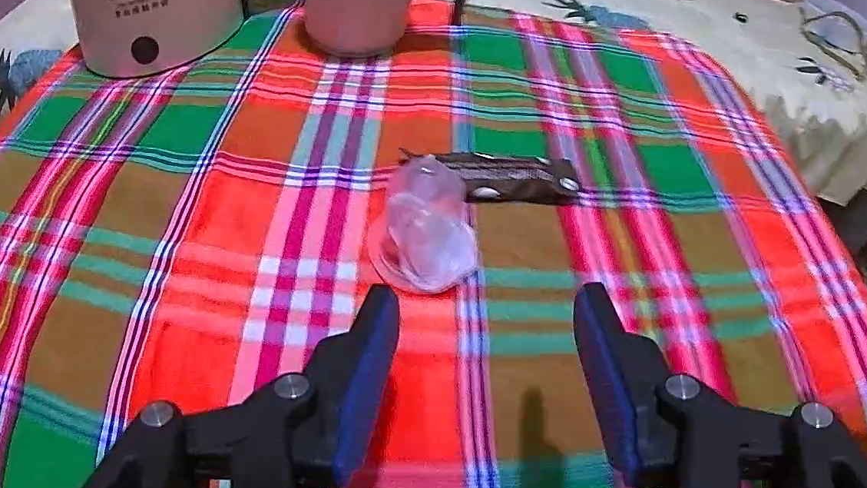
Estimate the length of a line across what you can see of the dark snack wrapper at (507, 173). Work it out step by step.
Physical size ≈ 2.3 cm
Edge pixels: (506, 203), (508, 156)
Size in the image = √((508 - 506)² + (203 - 156)²) = 47 px
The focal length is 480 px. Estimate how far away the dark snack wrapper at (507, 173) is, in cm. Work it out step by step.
Distance = focal length × physical size / size in the image = 480 × 2.3 / 47 = 23.5 cm
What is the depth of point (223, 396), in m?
0.14
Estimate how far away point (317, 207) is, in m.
0.20
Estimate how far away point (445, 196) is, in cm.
18.2
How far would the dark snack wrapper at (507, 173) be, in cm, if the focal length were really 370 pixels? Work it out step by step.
Distance = focal length × physical size / size in the image = 370 × 2.3 / 47 = 18.1 cm
